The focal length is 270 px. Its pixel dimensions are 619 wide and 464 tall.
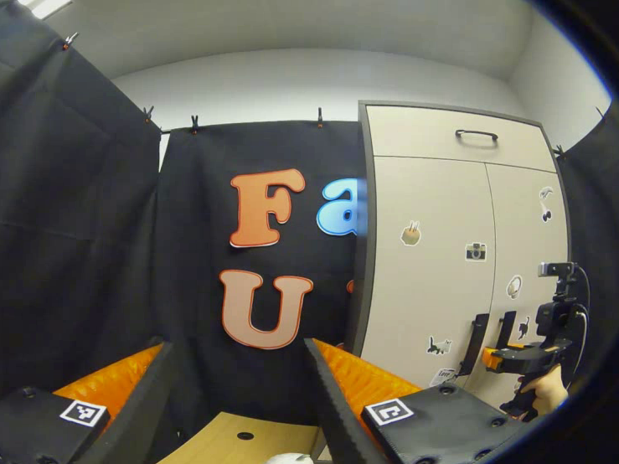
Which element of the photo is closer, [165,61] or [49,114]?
[49,114]

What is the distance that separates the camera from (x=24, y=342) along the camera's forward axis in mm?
264

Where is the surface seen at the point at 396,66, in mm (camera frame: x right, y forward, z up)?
(900, 1869, 1594)

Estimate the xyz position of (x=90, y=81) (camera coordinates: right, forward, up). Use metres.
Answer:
(-0.571, 0.445, 0.493)

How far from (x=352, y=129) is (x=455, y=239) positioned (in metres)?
0.746

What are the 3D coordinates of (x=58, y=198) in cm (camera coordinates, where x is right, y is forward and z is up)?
(-56.3, 40.7, 8.7)

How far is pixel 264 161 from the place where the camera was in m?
1.016

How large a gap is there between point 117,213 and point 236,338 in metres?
0.656

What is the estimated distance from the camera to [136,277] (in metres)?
0.739

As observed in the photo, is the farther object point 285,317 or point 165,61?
point 165,61

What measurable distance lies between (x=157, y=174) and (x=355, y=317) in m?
0.939

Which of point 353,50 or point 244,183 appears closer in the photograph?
point 244,183

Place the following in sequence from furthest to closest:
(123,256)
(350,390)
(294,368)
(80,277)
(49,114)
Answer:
1. (294,368)
2. (123,256)
3. (80,277)
4. (49,114)
5. (350,390)

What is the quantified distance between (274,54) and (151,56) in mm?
1271

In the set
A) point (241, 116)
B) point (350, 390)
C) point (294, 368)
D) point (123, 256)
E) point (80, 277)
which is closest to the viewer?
point (350, 390)

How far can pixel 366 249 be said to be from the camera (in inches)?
19.41

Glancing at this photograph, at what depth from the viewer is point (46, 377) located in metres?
0.297

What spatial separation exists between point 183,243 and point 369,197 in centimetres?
71.8

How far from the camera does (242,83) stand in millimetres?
1884

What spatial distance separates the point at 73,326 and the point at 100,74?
834mm

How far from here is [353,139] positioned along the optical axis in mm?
1023

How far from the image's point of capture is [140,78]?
1903mm

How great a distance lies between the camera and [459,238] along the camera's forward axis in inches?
18.86
